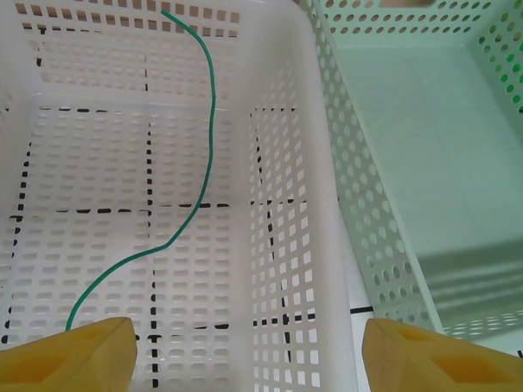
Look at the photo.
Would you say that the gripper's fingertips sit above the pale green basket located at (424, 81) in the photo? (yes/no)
No
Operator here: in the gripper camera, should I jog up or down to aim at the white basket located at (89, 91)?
Up
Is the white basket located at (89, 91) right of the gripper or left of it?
Left
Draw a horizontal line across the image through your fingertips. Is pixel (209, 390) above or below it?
Below
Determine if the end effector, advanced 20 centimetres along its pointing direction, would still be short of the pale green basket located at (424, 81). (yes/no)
Yes
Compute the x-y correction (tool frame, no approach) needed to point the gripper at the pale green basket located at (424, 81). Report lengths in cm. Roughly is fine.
Right by 20 centimetres, up by 3 centimetres
